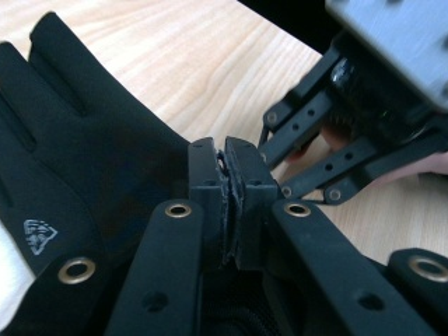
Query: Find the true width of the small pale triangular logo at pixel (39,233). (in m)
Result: Looks like 0.015 m.
